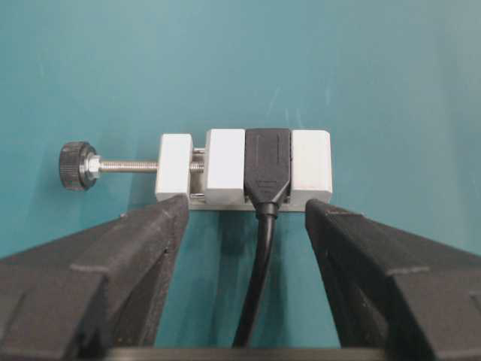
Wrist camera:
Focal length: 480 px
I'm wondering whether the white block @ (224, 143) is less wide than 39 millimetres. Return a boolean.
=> True
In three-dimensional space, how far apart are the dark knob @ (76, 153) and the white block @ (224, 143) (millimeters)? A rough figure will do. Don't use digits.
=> Sixty-five millimetres.
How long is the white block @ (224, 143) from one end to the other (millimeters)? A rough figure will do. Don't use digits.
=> Thirty-two millimetres.
